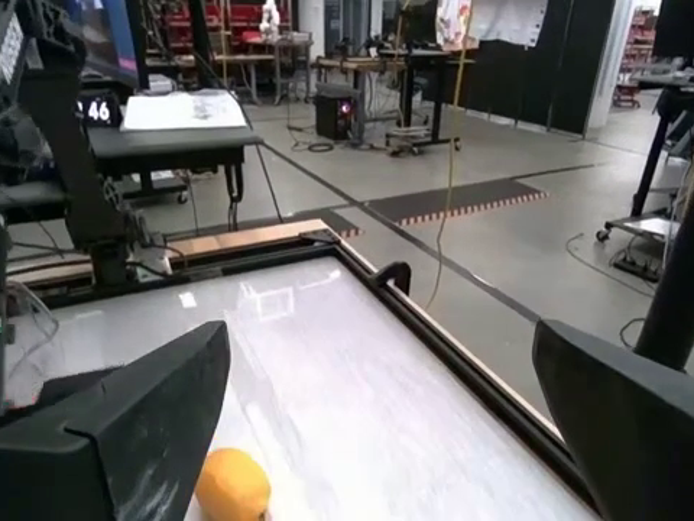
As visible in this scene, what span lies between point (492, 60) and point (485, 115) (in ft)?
2.286

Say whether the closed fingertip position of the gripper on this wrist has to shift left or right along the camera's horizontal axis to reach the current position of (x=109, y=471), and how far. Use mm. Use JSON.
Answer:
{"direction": "left", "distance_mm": 40}

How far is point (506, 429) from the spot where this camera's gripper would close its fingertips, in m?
0.435

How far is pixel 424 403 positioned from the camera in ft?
1.698

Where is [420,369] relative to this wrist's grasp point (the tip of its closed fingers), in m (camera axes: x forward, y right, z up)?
(0.459, 0.080, -0.113)

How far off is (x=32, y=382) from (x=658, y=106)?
3769 millimetres

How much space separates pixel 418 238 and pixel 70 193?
2.611 meters

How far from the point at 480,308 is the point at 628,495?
2342 mm

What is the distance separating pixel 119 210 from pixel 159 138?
46.2cm

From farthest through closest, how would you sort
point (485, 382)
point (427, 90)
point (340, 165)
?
1. point (427, 90)
2. point (340, 165)
3. point (485, 382)

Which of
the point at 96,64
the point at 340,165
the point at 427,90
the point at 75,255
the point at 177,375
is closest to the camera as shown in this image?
the point at 177,375

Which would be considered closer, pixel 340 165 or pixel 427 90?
pixel 340 165

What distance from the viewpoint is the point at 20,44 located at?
1.074 feet

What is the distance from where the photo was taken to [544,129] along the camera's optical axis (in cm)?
592.6

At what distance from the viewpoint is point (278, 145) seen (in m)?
5.237

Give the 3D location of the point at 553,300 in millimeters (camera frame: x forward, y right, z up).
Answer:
(2417, 1055, -204)

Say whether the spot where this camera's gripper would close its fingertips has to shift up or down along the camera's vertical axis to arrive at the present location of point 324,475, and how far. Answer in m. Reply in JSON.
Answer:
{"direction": "down", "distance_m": 0.180}

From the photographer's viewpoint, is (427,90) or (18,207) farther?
(427,90)

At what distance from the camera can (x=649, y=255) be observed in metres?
2.810

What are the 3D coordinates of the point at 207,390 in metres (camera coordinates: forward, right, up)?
(0.092, -0.028, -0.026)

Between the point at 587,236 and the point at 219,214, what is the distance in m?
2.439

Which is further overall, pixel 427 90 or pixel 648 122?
pixel 648 122

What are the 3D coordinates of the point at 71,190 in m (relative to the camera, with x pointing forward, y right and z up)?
(0.589, -0.351, 0.089)

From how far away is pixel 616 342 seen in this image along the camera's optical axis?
210.6cm

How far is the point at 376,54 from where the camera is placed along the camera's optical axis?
16.582 feet

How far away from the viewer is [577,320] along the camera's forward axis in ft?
7.407

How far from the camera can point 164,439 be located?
0.247 ft
